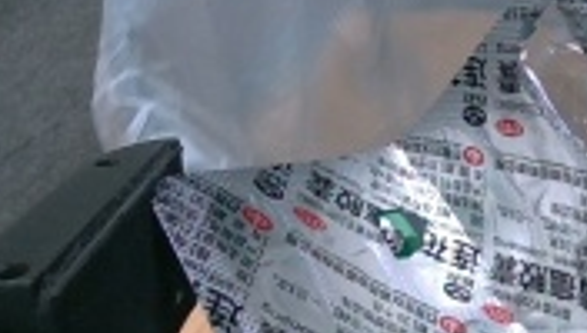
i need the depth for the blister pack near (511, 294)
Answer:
It's about 8.8 centimeters away.
